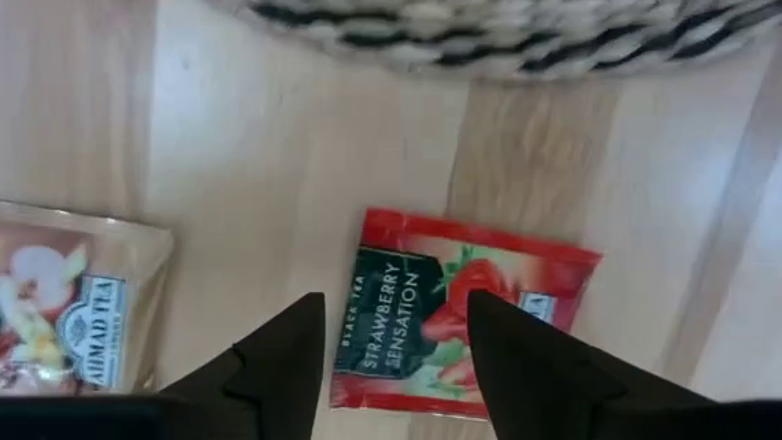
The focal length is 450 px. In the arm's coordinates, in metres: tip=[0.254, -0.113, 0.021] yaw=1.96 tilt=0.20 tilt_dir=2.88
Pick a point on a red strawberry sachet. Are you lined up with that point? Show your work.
Red strawberry sachet: pixel (430, 259)
Where the gripper would land: (384, 287)
Gap right in the picture ≈ 0.013 m
Gap up in the picture ≈ 0.009 m
Picture right, in the arm's axes = (cos(yaw), sin(yaw)) = (cos(1.96), sin(1.96)) = (-0.379, 0.925)
Picture up, in the arm's axes = (-sin(yaw), cos(yaw)) = (-0.925, -0.379)
Move = gap right × picture right + gap up × picture up = 0.013 × (-0.379, 0.925) + 0.009 × (-0.925, -0.379) = (-0.013, 0.009) m
New position = tip + move = (0.254, -0.113) + (-0.013, 0.009) = (0.241, -0.104) m
Distance to move = √((-0.013)² + 0.009²) = 0.016 m
Lined up (within 0.02 m)? 0.016 < 0.02, so yes
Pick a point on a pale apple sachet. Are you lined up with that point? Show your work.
Pale apple sachet: pixel (41, 278)
Where the gripper would land: (384, 287)
Gap right in the picture ≈ -0.096 m
Gap up in the picture ≈ 0.006 m
Picture right, in the arm's axes = (cos(yaw), sin(yaw)) = (cos(1.96), sin(1.96)) = (-0.379, 0.925)
Picture up, in the arm's axes = (-sin(yaw), cos(yaw)) = (-0.925, -0.379)
Move = gap right × picture right + gap up × picture up = -0.096 × (-0.379, 0.925) + 0.006 × (-0.925, -0.379) = (0.031, -0.091) m
New position = tip + move = (0.254, -0.113) + (0.031, -0.091) = (0.285, -0.204) m
Distance to move = √(0.031² + (-0.091)²) = 0.096 m
Lined up (within 0.02 m)? 0.096 ≥ 0.02, so no
